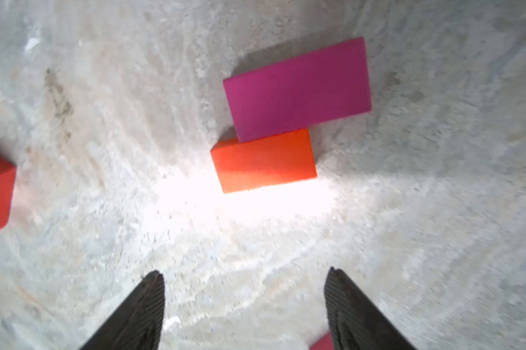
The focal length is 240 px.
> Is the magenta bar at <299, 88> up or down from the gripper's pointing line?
up
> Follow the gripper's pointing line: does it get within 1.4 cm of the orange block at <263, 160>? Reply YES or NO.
NO
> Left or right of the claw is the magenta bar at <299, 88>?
right
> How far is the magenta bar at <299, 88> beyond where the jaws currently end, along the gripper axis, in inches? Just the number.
1.9
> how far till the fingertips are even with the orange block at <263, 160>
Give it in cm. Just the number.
4.7
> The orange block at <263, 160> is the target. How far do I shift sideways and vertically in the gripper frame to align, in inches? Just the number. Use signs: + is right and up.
0.4, 1.3
